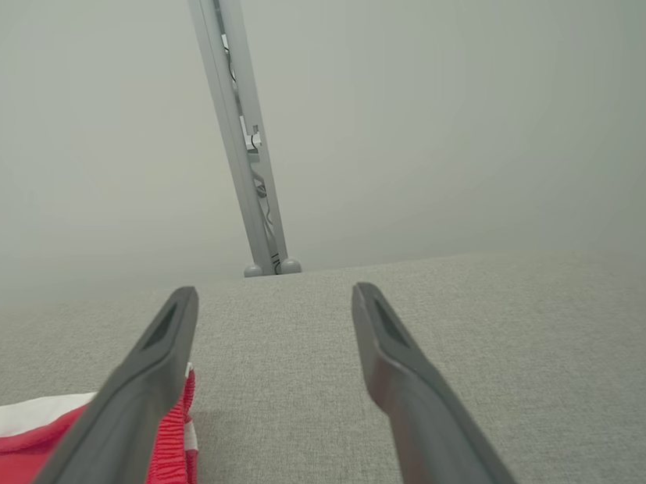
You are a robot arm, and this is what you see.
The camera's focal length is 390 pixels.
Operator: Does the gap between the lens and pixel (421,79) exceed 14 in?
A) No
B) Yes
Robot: B
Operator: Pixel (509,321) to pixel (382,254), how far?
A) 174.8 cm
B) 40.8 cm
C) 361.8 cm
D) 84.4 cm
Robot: B
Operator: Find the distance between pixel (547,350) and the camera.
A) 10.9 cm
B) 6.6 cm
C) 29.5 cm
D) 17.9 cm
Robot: C
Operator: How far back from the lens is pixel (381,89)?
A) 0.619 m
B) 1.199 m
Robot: A
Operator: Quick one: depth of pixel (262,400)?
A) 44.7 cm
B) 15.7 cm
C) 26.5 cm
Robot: C
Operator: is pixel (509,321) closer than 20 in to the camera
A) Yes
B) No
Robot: A
